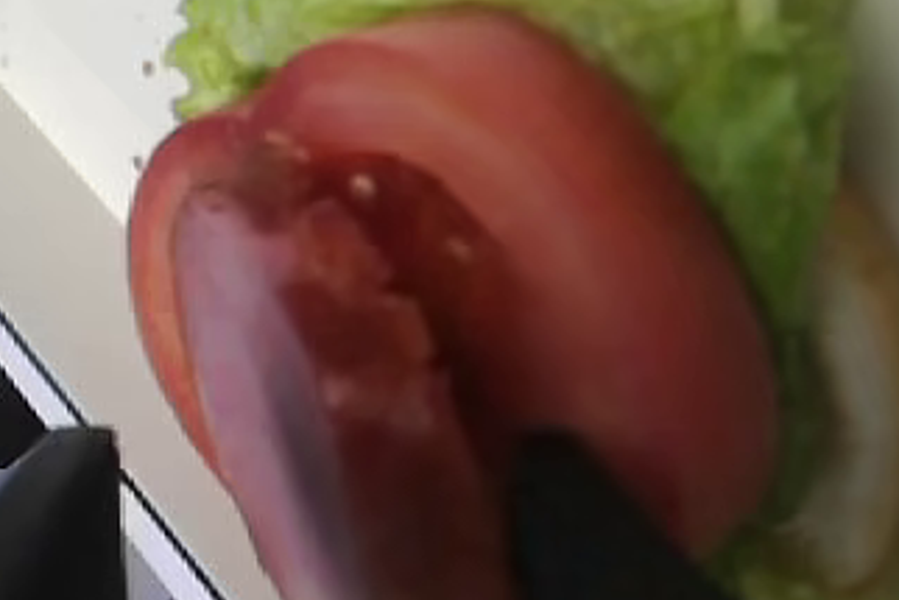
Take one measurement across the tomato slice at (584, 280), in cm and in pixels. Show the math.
Actual span: about 5.5 cm
Endpoints: (374, 28), (760, 492)
Span in pixels = sqrt((760 - 374)^2 + (492 - 28)^2) = 604 px
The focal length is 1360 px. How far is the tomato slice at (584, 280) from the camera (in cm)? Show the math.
Depth = focal length * actual span / span in pixels = 1360 * 5.5 / 604 = 12.4 cm
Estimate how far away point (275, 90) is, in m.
0.143
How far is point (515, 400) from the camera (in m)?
0.126
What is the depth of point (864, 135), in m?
0.136
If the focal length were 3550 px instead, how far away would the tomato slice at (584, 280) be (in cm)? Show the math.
Depth = focal length * actual span / span in pixels = 3550 * 5.5 / 604 = 32.3 cm
